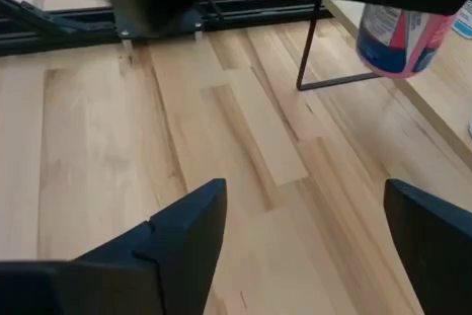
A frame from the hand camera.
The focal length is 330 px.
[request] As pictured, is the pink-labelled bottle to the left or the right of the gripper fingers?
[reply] right
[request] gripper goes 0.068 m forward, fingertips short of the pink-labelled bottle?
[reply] no
